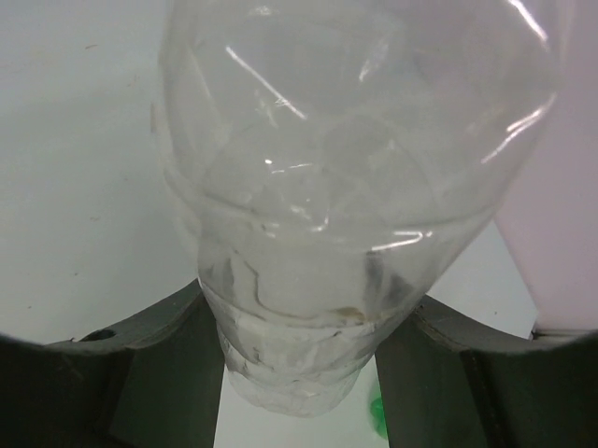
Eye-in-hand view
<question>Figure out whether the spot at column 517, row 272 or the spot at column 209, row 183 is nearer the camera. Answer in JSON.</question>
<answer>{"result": "spot at column 209, row 183"}</answer>
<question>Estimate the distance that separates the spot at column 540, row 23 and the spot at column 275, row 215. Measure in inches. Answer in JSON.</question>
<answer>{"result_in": 17.2}</answer>
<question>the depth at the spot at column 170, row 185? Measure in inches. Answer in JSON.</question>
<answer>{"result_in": 12.3}</answer>
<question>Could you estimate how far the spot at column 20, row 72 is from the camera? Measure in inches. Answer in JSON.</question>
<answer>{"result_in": 10.4}</answer>
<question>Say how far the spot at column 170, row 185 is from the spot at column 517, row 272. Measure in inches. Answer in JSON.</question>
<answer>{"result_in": 24.0}</answer>
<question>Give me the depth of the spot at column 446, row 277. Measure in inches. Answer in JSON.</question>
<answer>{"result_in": 20.4}</answer>
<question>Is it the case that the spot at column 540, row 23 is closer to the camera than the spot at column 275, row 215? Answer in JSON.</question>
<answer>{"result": false}</answer>
